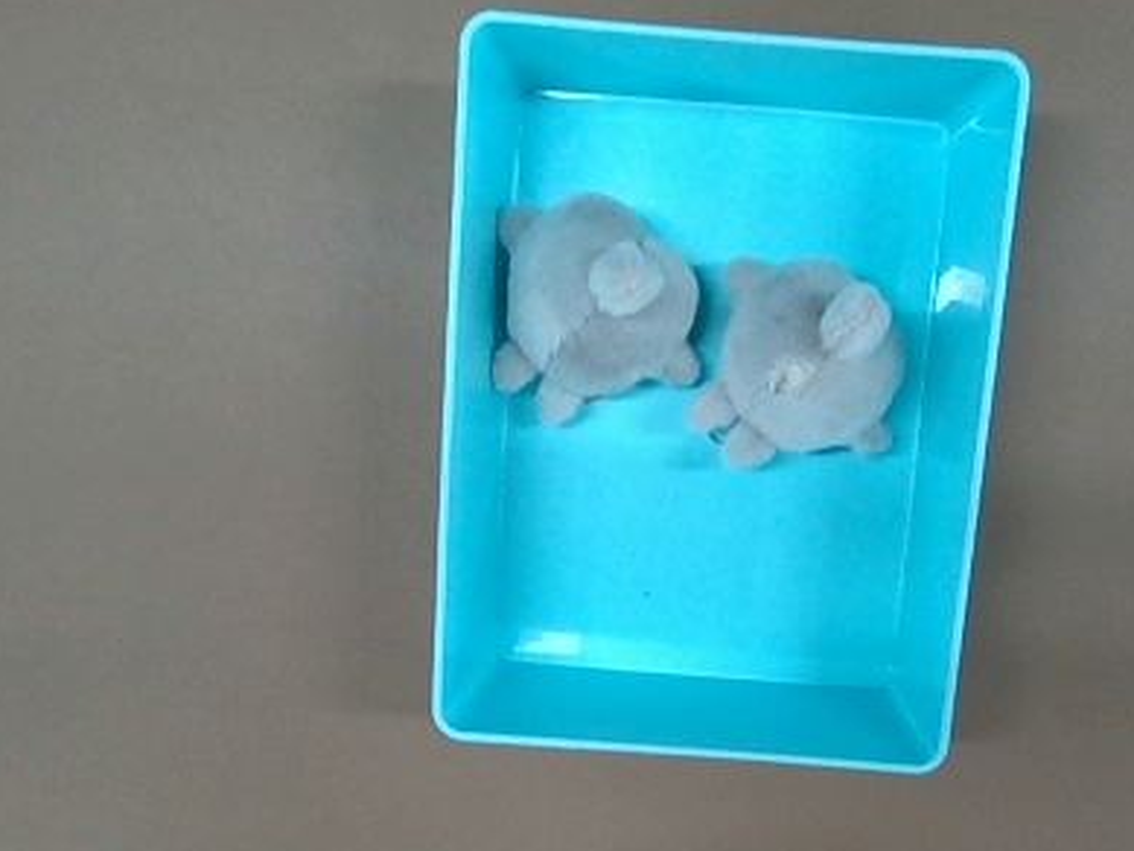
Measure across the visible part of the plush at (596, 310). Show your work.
Physical span ≈ 9.4 cm
Opposite edges: (596, 196), (596, 397)
Apparent span = 397 - 196 = 201 px
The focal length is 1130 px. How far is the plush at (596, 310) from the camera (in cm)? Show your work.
Distance = focal length · physical span / apparent span = 1130 · 9.4 / 201 = 52.8 cm
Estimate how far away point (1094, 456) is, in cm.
60.3
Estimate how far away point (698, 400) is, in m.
0.563
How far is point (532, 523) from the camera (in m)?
0.611
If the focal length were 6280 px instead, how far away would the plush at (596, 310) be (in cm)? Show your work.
Distance = focal length · physical span / apparent span = 6280 · 9.4 / 201 = 293.7 cm
